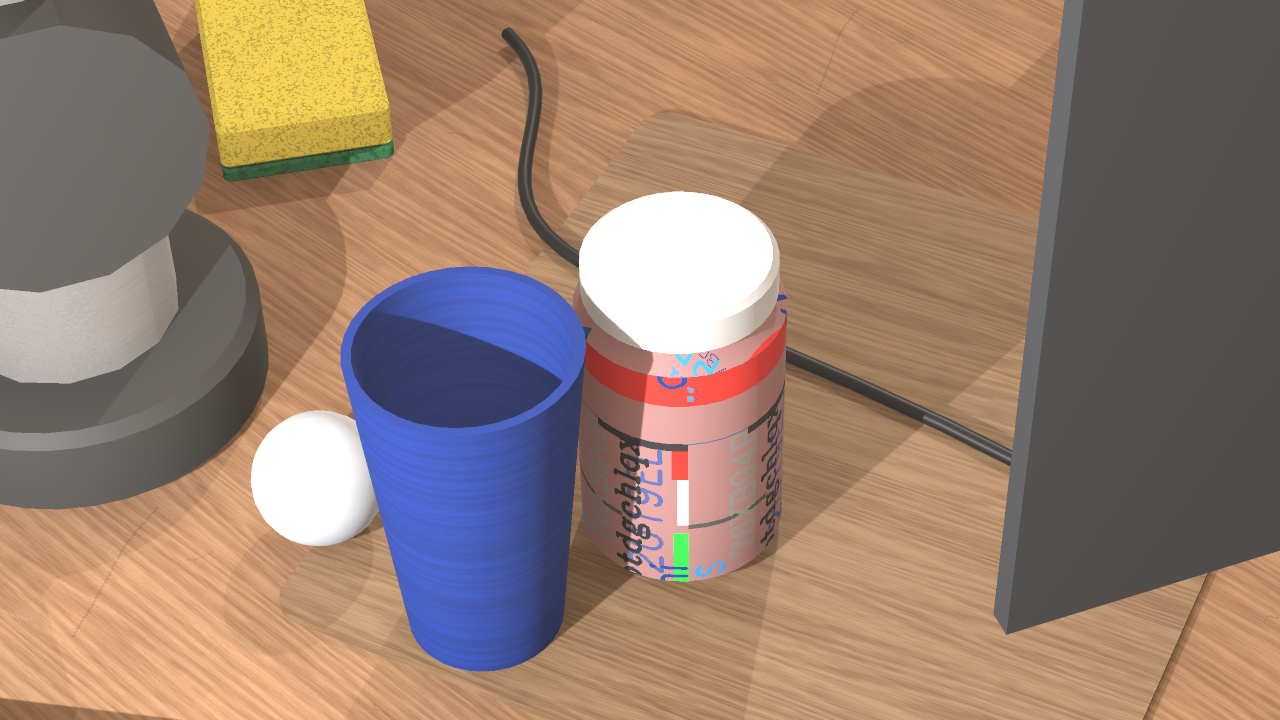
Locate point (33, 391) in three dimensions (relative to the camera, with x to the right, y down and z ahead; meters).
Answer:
(-0.195, 0.010, 0.843)

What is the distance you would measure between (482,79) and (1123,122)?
0.454 meters

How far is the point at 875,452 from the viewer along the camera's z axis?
86.2cm

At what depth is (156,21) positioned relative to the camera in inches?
30.61

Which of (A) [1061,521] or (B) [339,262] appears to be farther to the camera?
(B) [339,262]

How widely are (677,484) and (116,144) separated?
0.194 m

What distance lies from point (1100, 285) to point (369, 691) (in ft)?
0.920

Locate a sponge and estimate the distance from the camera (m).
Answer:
[293,85], 0.972 m

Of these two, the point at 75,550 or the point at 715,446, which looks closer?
the point at 715,446

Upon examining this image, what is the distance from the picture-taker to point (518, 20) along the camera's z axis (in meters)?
1.041

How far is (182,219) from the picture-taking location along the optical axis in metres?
0.903

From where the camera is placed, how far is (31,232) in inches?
30.73

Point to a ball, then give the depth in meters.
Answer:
(314, 479), 0.807 meters

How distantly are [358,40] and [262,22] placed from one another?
0.130 feet

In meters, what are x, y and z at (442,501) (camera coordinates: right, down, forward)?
(-0.055, 0.040, 0.735)

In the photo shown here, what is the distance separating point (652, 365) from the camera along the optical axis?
754mm

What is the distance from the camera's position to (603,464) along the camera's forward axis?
2.604ft

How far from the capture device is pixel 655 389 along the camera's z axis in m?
0.758
